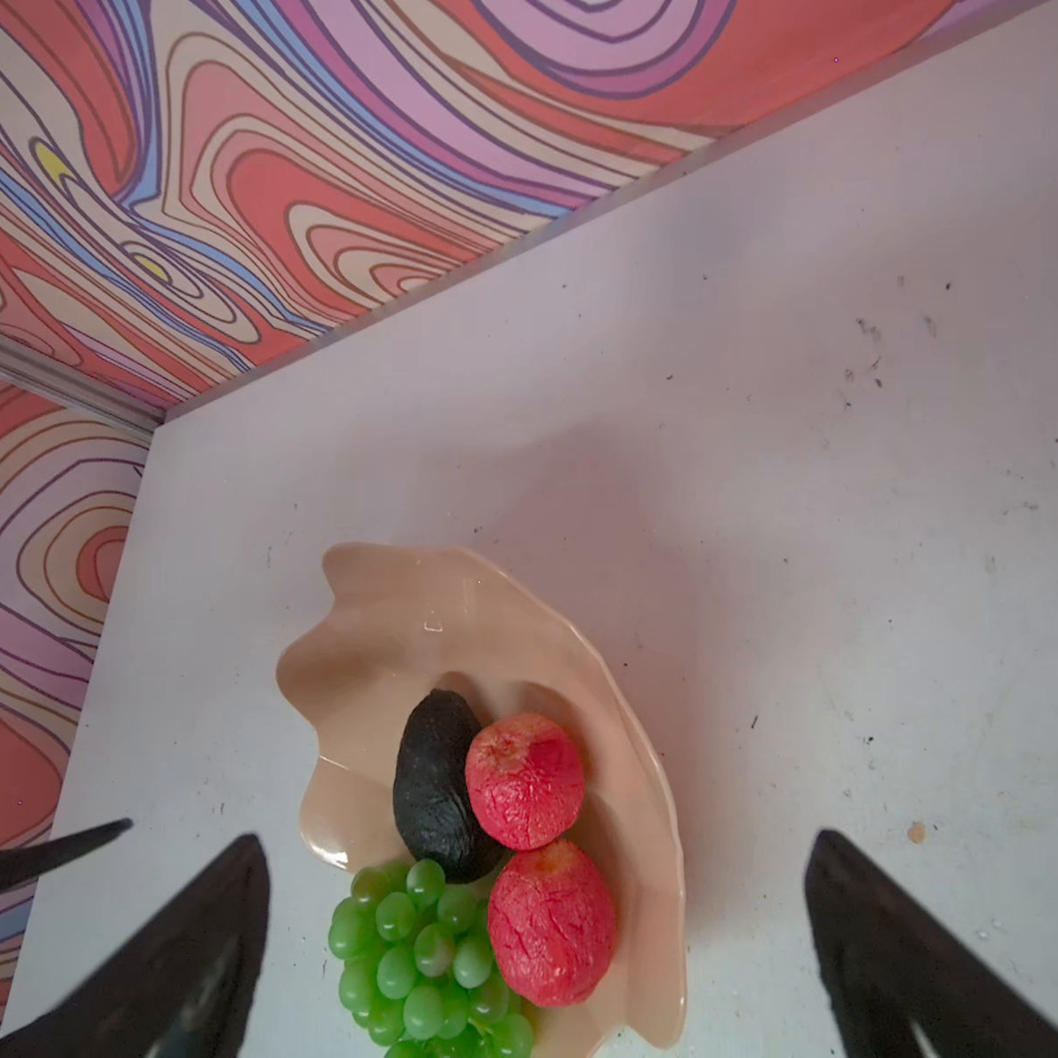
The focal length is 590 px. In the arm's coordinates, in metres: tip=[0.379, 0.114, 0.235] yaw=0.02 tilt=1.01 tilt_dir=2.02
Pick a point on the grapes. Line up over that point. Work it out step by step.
Grapes: pixel (422, 954)
Where the gripper would land: (795, 820)
Offset right in the image: about -0.156 m
Offset up in the image: about -0.052 m
Image right, in the arm's axes = (cos(yaw), sin(yaw)) = (cos(0.02), sin(0.02)) = (1.000, 0.020)
Image up, in the arm's axes = (-sin(yaw), cos(yaw)) = (-0.020, 1.000)
Move = offset right * image right + offset up * image up = -0.156 * (1.000, 0.020) + (-0.052) * (-0.020, 1.000) = (-0.155, -0.055) m
Goal = tip + move = (0.379, 0.114) + (-0.155, -0.055) = (0.224, 0.059) m
Length of the move = sqrt((-0.155)^2 + (-0.055)^2) = 0.164 m
Lined up before moving (within 0.02 m)? 0.164 >= 0.02, so no
